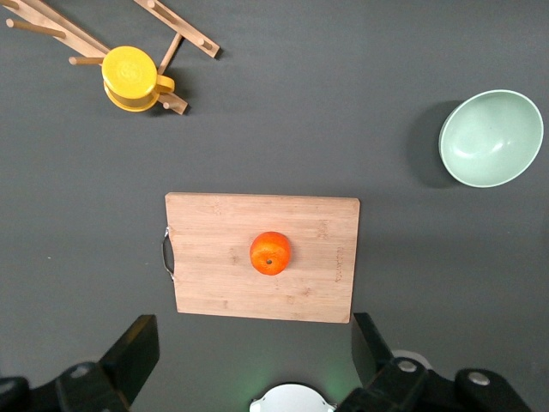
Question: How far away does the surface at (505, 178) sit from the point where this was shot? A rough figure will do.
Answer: Depth: 48 cm.

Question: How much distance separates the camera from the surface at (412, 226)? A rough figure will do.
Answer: About 56 cm from the camera.

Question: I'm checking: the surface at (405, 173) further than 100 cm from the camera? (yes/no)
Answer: No.

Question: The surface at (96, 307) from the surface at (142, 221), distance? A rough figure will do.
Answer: About 23 cm, straight-line.

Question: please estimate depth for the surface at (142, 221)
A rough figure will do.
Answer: Maybe 60 cm.

